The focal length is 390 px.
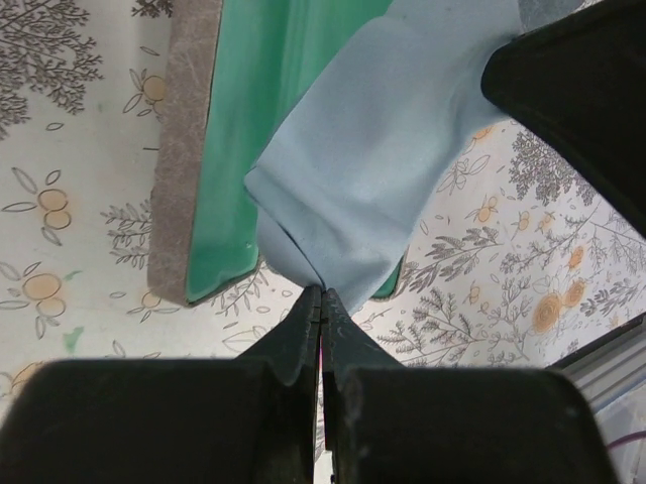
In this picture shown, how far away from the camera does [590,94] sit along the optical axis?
9.0 centimetres

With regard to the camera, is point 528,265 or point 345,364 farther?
point 528,265

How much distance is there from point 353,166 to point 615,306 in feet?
1.39

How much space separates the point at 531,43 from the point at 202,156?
9.7 centimetres

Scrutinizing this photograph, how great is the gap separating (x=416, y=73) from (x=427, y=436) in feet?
0.39

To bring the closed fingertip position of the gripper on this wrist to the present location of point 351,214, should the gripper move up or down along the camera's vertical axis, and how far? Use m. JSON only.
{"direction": "up", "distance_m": 0.030}

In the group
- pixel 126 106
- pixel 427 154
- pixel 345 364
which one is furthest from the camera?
pixel 126 106

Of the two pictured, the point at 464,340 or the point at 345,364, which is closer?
the point at 345,364

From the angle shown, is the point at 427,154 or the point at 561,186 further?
the point at 561,186

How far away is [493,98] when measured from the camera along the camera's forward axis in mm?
110

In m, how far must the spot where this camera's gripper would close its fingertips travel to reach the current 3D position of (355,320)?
0.10

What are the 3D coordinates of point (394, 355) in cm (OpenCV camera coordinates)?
(4.8, 7.6, 27.3)

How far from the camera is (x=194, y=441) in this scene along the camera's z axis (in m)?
0.03

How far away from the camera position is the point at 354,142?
0.429 ft

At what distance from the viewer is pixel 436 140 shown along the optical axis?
0.13 metres

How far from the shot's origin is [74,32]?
0.476 feet

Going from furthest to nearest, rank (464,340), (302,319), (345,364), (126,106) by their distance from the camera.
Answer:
1. (464,340)
2. (126,106)
3. (302,319)
4. (345,364)

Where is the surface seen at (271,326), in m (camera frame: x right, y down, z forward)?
(-0.030, 0.045, 0.219)

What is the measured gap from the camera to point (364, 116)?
129 millimetres

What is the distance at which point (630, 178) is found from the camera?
85 millimetres

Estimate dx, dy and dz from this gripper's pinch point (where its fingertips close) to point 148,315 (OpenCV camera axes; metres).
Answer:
(-0.081, 0.014, 0.036)

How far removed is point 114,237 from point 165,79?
0.232 ft

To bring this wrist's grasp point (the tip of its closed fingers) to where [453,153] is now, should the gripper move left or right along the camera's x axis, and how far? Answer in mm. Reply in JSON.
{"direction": "right", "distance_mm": 47}

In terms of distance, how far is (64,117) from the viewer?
0.493ft

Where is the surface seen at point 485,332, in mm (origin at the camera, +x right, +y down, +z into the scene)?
(130, 70, 317)

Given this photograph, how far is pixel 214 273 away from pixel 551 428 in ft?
0.45

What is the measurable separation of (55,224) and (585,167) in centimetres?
18.3
